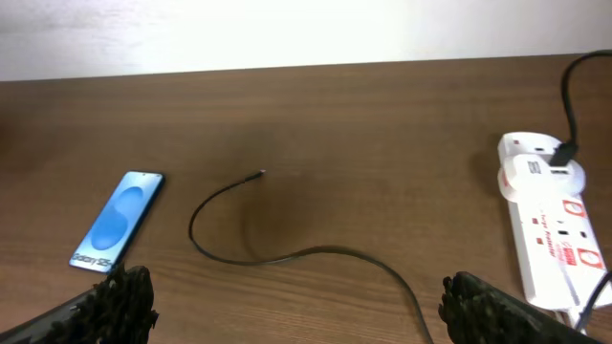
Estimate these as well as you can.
Would the white adapter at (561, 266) need to move right or left in this photo to end up aligned with the gripper? left
which direction does the white adapter need to be dragged to reach the phone, right or left? left
